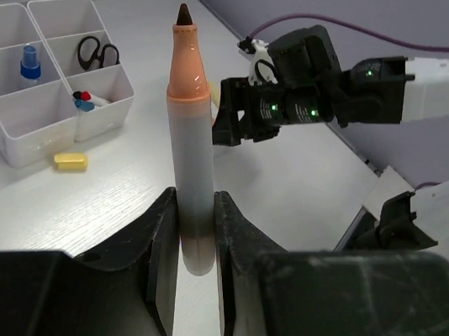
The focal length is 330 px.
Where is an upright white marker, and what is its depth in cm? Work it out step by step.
Position in the image: (190, 121)
Edge pixels: (170, 140), (211, 139)
Apparent size = sqrt((211 - 170)^2 + (140 - 139)^2) = 41 px
True size ≈ 1.3 cm
Depth = focal length * true size / apparent size = 330 * 1.3 / 41 = 10.5 cm
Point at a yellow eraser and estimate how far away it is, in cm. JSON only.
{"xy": [70, 161], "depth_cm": 44.6}
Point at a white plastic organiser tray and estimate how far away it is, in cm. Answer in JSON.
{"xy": [32, 134], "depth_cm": 39.1}
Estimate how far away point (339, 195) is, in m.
0.67
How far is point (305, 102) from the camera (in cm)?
42.8
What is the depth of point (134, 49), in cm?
65.0
